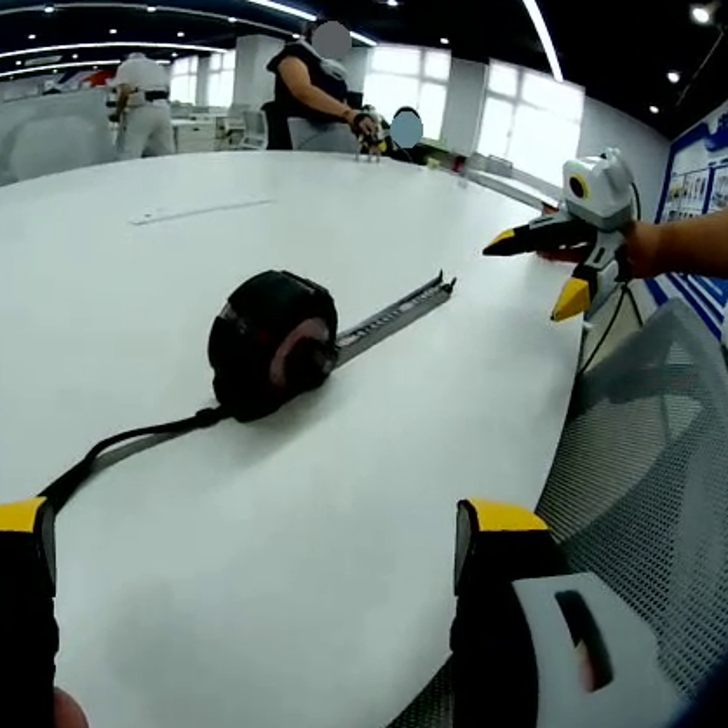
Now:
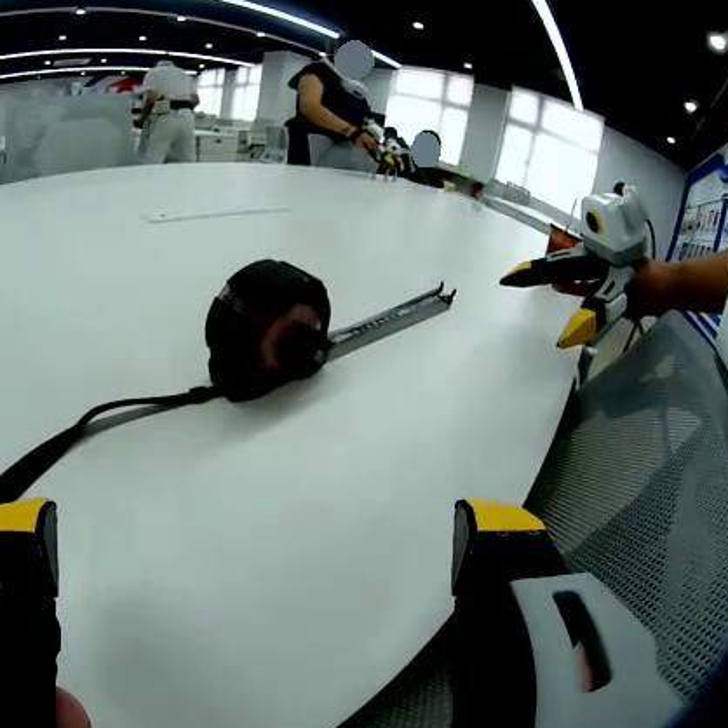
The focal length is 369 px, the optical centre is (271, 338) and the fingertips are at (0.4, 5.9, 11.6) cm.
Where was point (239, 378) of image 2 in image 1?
[247, 399]
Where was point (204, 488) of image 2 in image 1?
[222, 519]
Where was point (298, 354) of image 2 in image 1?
[307, 369]
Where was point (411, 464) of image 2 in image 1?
[425, 471]
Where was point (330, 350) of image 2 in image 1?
[337, 358]
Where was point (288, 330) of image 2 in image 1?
[297, 346]
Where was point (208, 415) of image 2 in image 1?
[217, 439]
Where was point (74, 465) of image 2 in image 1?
[85, 501]
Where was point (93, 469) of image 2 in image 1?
[105, 503]
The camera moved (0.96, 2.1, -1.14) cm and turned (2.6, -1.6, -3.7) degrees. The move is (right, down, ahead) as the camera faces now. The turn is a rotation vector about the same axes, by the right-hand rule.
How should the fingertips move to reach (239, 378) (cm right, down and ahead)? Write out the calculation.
Same point in image 1: (247, 399)
Lens distortion: small
Corrected for the turn = (247, 399) rotated by (-2.6, 1.6, 3.7) degrees = (253, 415)
Disparity in y = 415 - 378 = 37 px
Pixels from centre = 415 - 338 = 77 px
Depth = (focal length * move down - pixels from centre * move ahead) / disparity = (369 * 2.1 - 77 * (-1.14)) / 37 = (774.9 - (-87.78)) / 37 = 862.68 / 37 = 23.3 cm
Right of the camera = (x - centre x) * depth / focal length = (239 - 271) * 23.3 / 369 = -2.0 cm
Down from the camera = (y - centre y) * depth / focal length = (378 - 338) * 23.3 / 369 = 2.5 cm
Offset = (right, down, depth) - fingertips = (-2.0, 2.5, 23.3) - (0.4, 5.9, 11.6) = (-2.4, -3.4, 11.7) cm
Would closing now pinch that exact spot? no
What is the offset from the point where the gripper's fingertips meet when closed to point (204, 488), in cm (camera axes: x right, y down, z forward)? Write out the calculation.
Same point in image 1: (222, 519)
Lens distortion: too large to triangulate
Depth ≈ 18.7 cm
Right of the camera ≈ -3.6 cm
Down from the camera ≈ 8.2 cm
Offset = (right, down, depth) - fingertips = (-3.6, 8.2, 18.7) - (0.4, 5.9, 11.6) = (-4.0, 2.3, 7.1) cm
Would closing now pinch that exact spot? no
